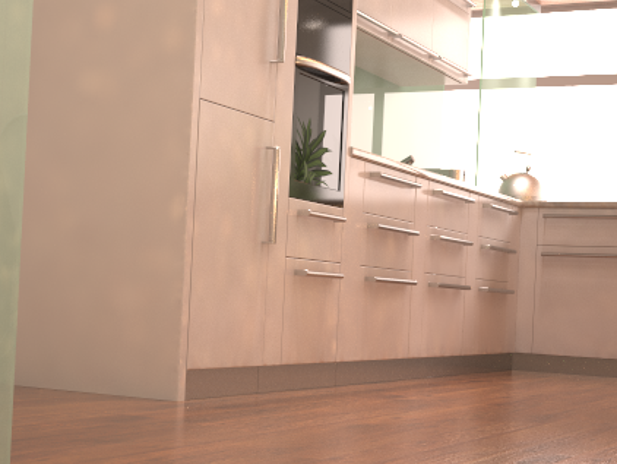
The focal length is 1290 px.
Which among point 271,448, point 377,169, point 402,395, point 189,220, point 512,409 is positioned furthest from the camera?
point 377,169

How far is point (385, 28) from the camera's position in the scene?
592 centimetres

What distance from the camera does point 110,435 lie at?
2.78 m

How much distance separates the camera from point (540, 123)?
40.1 ft

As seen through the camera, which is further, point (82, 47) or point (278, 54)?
point (278, 54)

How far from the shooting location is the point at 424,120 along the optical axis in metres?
7.66

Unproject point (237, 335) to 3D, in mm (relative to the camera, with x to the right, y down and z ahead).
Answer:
(-227, 331, 4093)

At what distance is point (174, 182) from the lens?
382 centimetres

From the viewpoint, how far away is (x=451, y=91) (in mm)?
12614

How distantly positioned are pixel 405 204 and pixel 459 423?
1969mm

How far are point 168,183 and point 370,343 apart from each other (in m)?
1.56

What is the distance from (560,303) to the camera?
6850 mm

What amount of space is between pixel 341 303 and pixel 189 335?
113 centimetres

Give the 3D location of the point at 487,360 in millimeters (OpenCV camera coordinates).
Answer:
(893, 649, 6556)

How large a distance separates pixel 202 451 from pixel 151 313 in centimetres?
127

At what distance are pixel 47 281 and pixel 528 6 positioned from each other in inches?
254

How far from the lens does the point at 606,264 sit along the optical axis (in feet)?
22.2

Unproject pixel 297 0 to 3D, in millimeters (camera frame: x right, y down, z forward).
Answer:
(-40, -786, 4443)

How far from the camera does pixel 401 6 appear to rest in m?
6.21

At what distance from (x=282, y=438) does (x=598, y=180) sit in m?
9.47

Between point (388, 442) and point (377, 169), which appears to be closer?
point (388, 442)

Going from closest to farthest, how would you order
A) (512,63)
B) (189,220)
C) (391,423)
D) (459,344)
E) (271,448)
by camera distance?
1. (271,448)
2. (391,423)
3. (189,220)
4. (459,344)
5. (512,63)

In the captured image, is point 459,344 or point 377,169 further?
point 459,344
